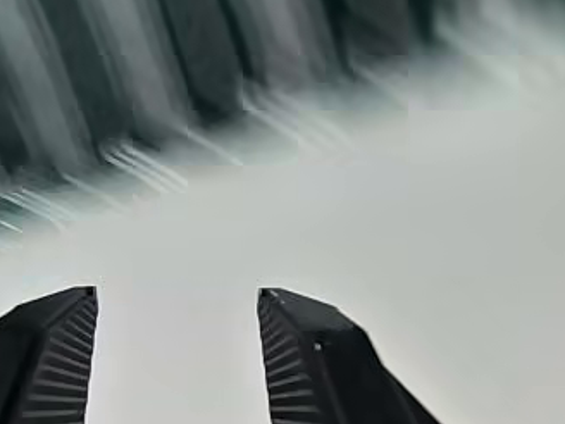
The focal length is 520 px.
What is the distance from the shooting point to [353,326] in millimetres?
74

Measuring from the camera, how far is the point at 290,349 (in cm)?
7.4

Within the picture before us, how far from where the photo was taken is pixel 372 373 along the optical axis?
2.61 inches

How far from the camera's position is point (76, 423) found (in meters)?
0.076

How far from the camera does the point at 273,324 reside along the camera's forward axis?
8.5cm

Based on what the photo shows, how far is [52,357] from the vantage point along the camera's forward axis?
66 millimetres
